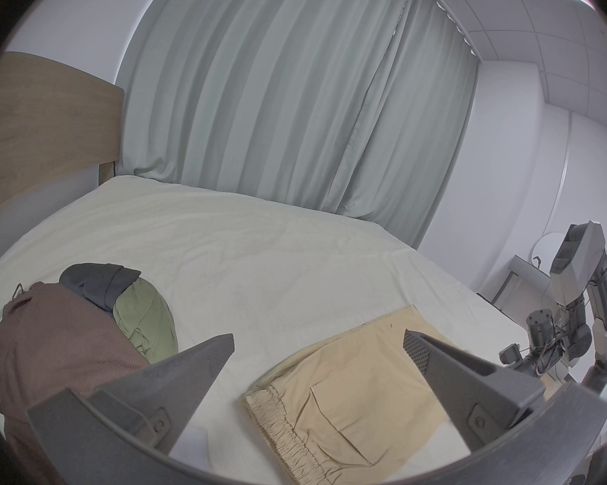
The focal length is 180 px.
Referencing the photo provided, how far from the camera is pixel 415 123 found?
1215mm

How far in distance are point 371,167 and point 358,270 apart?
1.029 meters

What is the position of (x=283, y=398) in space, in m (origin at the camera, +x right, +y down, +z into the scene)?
(-0.024, 0.164, 0.155)

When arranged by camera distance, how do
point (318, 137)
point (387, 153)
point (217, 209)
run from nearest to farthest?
point (217, 209)
point (318, 137)
point (387, 153)

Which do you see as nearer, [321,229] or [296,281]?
[296,281]

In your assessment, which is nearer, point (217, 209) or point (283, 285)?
point (283, 285)

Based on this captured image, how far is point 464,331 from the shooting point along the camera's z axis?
40.9 centimetres

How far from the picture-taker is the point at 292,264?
51.8cm

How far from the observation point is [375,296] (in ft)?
1.603

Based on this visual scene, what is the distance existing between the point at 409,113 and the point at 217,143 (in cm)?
145.9

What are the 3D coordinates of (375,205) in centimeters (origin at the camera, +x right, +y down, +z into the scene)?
(61.8, -32.3, 149.0)

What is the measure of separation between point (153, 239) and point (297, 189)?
987 millimetres

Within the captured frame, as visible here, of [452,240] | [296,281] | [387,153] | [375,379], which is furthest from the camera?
[452,240]

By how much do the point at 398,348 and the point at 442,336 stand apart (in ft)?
0.597

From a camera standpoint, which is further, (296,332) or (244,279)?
(244,279)

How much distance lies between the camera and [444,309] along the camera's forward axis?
1.669 ft

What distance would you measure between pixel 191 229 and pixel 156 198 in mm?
316

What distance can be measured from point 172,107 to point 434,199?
2.362 metres

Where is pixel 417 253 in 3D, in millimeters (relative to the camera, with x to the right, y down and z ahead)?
(807, 74, 1156)

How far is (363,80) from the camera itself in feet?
3.178

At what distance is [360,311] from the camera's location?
1.345 ft

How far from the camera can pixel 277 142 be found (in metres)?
1.025

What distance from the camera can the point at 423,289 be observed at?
61.5cm
